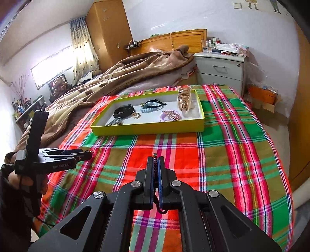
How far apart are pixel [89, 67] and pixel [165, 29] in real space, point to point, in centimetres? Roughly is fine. 182 centimetres
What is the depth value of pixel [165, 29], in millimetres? 1242 millimetres
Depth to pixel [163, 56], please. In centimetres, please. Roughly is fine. 102 centimetres
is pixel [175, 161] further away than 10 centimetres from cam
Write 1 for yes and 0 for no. 1
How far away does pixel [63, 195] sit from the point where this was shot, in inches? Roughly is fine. 7 inches
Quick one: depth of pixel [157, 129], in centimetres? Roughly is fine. 25 centimetres
